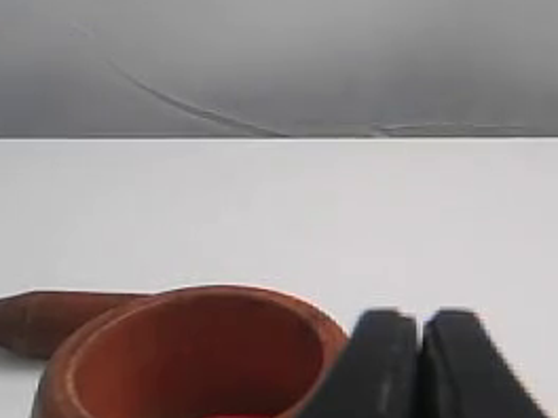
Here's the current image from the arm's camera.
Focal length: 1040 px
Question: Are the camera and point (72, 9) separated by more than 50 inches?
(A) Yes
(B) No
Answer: (B) No

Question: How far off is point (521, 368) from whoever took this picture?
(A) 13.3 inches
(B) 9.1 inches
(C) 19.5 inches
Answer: (C) 19.5 inches

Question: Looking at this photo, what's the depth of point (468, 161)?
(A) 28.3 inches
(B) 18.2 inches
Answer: (A) 28.3 inches

